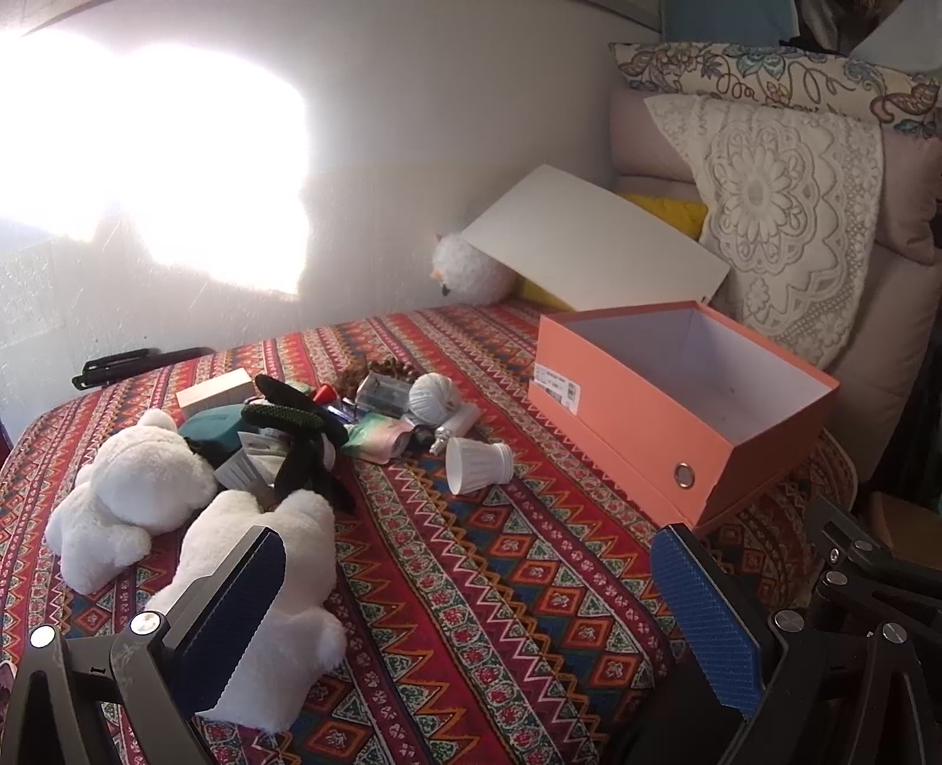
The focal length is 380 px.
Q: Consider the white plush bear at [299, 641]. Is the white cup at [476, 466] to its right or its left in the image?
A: right
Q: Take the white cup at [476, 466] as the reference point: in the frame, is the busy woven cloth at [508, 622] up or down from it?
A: down
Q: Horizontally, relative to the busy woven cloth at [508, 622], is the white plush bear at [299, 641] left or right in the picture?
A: left
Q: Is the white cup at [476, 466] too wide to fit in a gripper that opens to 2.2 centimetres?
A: yes
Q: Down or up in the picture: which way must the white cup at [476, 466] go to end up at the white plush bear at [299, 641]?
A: down
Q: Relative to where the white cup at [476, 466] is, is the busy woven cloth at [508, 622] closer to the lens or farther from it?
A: closer
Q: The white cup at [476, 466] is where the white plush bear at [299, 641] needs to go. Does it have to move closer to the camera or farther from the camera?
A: farther
